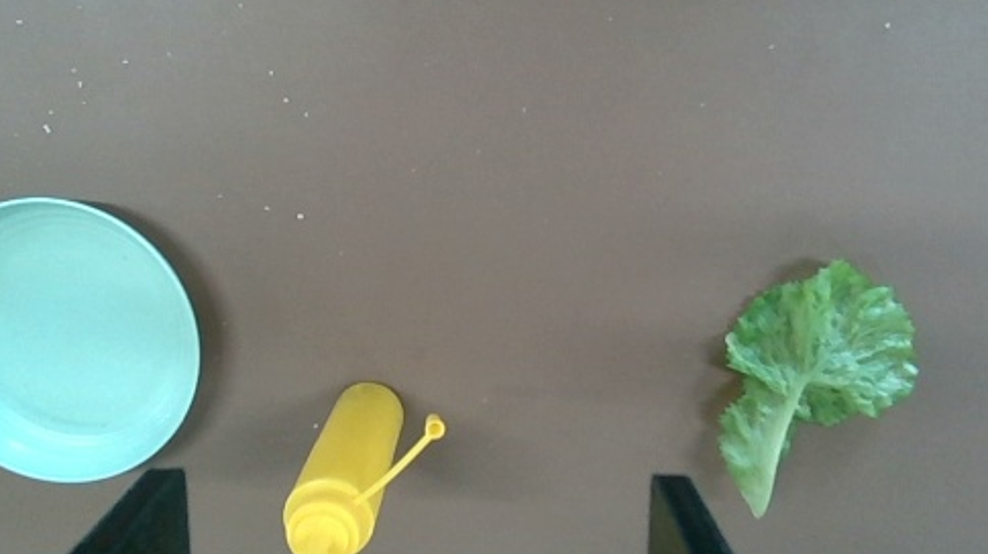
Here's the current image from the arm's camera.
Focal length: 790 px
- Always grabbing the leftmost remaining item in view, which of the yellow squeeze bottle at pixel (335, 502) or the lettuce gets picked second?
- The lettuce
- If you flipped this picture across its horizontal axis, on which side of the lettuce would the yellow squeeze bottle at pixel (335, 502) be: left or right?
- Left
